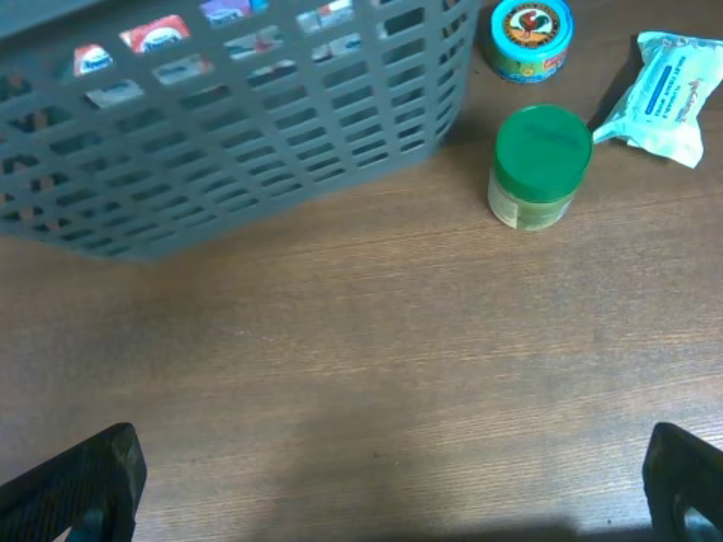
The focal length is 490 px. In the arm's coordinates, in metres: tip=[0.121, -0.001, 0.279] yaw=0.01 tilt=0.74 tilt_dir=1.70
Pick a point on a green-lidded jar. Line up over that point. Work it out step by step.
Green-lidded jar: pixel (543, 148)
Where the gripper would land: (438, 428)
Gap right in the image ≈ 0.079 m
Gap up in the image ≈ 0.186 m
Image right, in the arm's axes = (cos(yaw), sin(yaw)) = (cos(0.01), sin(0.01)) = (1.000, 0.010)
Image up, in the arm's axes = (-sin(yaw), cos(yaw)) = (-0.010, 1.000)
Move = gap right × image right + gap up × image up = 0.079 × (1.000, 0.010) + 0.186 × (-0.010, 1.000) = (0.077, 0.187) m
Goal = tip + move = (0.121, -0.001) + (0.077, 0.187) = (0.198, 0.186) m
Length of the move = √(0.077² + 0.187²) = 0.202 m
Lined up before moving (within 0.02 m)? 0.202 ≥ 0.02, so no
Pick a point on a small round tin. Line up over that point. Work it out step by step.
Small round tin: pixel (532, 24)
Where the gripper would land: (438, 428)
Gap right in the image ≈ 0.090 m
Gap up in the image ≈ 0.339 m
Image right, in the arm's axes = (cos(yaw), sin(yaw)) = (cos(0.01), sin(0.01)) = (1.000, 0.010)
Image up, in the arm's axes = (-sin(yaw), cos(yaw)) = (-0.010, 1.000)
Move = gap right × image right + gap up × image up = 0.090 × (1.000, 0.010) + 0.339 × (-0.010, 1.000) = (0.087, 0.340) m
Goal = tip + move = (0.121, -0.001) + (0.087, 0.340) = (0.208, 0.339) m
Length of the move = √(0.087² + 0.340²) = 0.351 m
Lined up before moving (within 0.02 m)? 0.351 ≥ 0.02, so no
